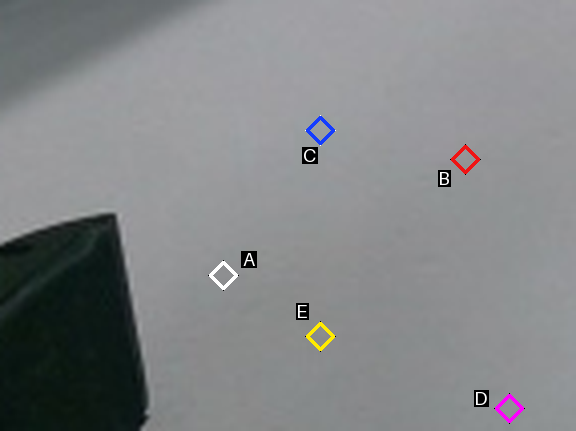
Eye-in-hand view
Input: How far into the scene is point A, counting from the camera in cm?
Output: About 18.0cm.
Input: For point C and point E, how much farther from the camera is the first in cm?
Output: About 3.4cm.
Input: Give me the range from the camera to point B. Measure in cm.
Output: About 18.6cm.
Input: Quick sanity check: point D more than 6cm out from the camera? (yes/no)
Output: Yes.
